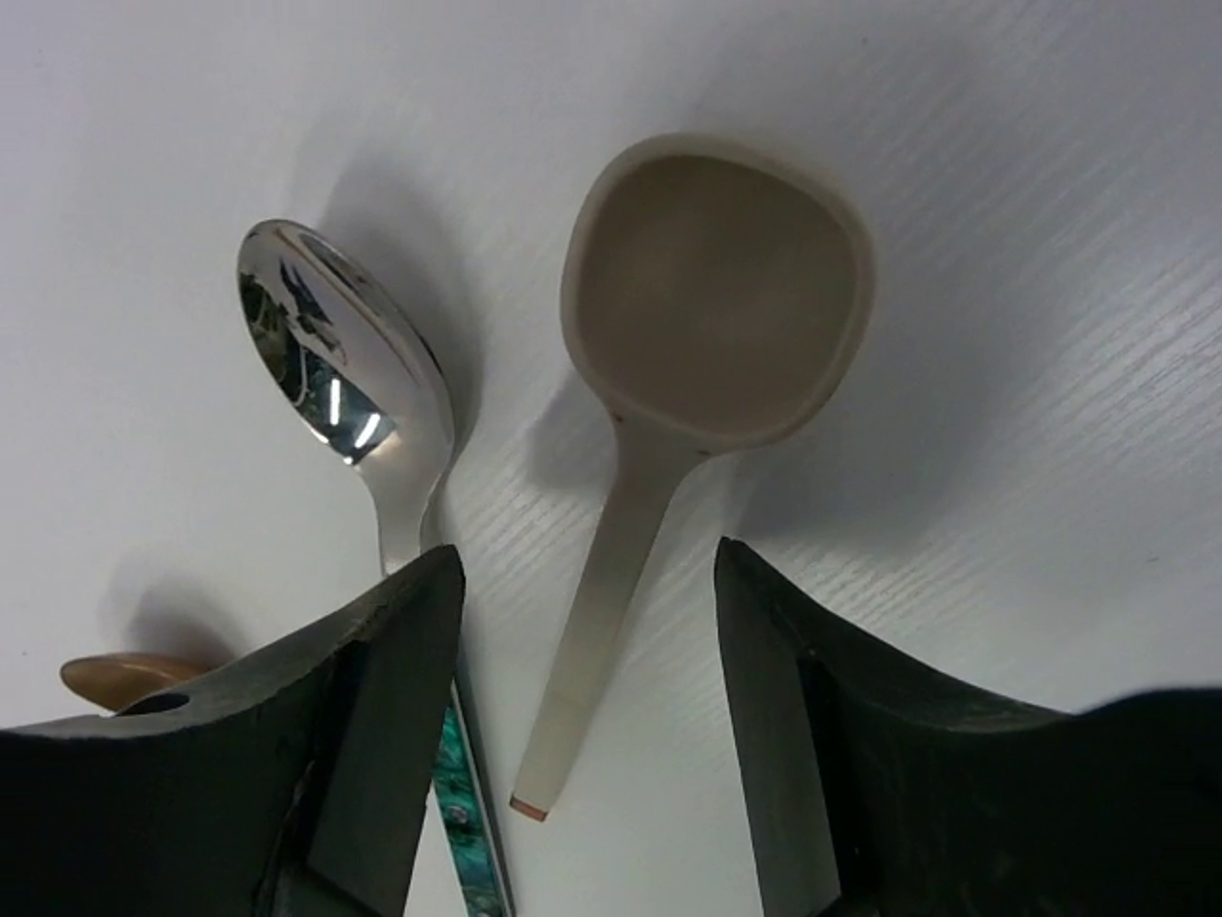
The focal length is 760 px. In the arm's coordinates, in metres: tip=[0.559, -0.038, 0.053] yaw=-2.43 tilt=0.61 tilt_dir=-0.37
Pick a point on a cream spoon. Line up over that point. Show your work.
Cream spoon: pixel (718, 285)
Spot straight below the gripper: (609, 534)
Offset right in the picture ≈ 0.024 m
Offset up in the picture ≈ 0.054 m
Picture right, in the arm's axes = (cos(yaw), sin(yaw)) = (cos(-2.43), sin(-2.43)) = (-0.757, -0.653)
Picture up, in the arm's axes = (-sin(yaw), cos(yaw)) = (0.653, -0.757)
Move = offset right × picture right + offset up × picture up = 0.024 × (-0.757, -0.653) + 0.054 × (0.653, -0.757) = (0.017, -0.057) m
New position = tip + move = (0.559, -0.038) + (0.017, -0.057) = (0.576, -0.095) m
Distance to move = √(0.017² + (-0.057)²) = 0.059 m
Lined up already (within 0.02 m)? 0.059 ≥ 0.02, so no
